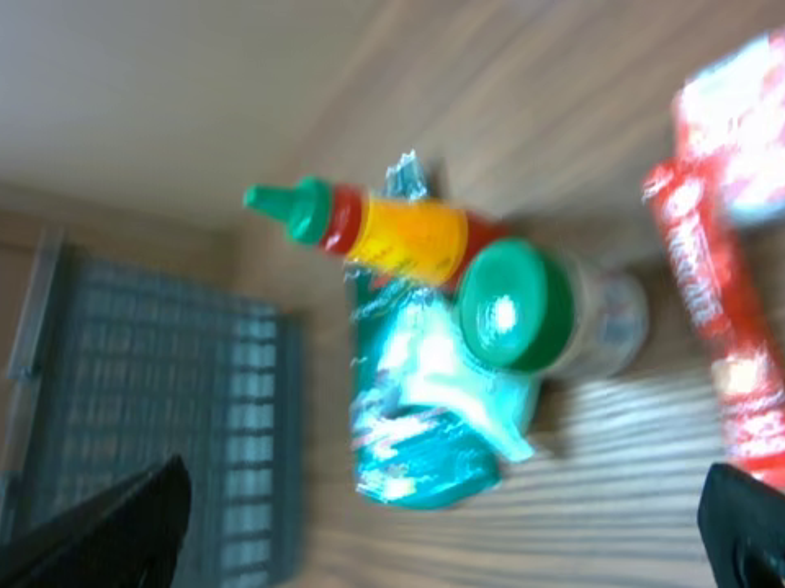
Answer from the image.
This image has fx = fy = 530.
> If we want the gripper closer to the red Nestle sachet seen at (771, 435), do we nudge it right or left?
right
> Which side of the image would the red Nestle sachet move toward on its way to the green lid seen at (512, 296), the left or the right?
left
> Would the bottle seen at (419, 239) be close enough for the gripper if its fingertips can move just 10 centimeters? Yes or no?
no
> Within the camera frame, is the bottle situated up or down from the red Nestle sachet?
up
> The red Nestle sachet won't move. To reach it, does the green lid go up or down in the image?
down
